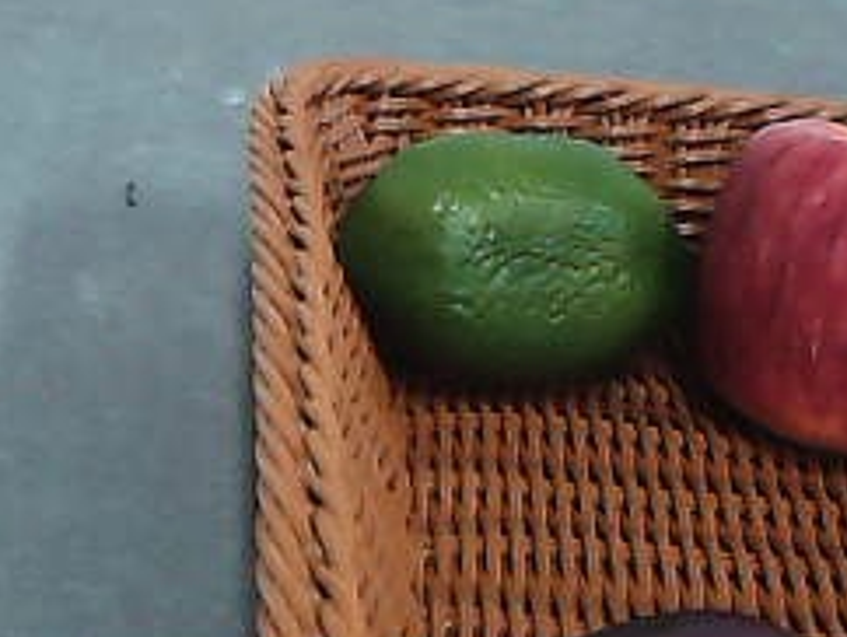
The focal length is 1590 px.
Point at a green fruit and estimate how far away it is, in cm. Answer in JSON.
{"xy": [512, 260], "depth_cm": 34.3}
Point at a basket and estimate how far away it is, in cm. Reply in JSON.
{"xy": [449, 533], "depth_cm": 32.8}
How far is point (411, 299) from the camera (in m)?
0.345
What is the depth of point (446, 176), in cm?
35.0
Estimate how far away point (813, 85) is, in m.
0.607
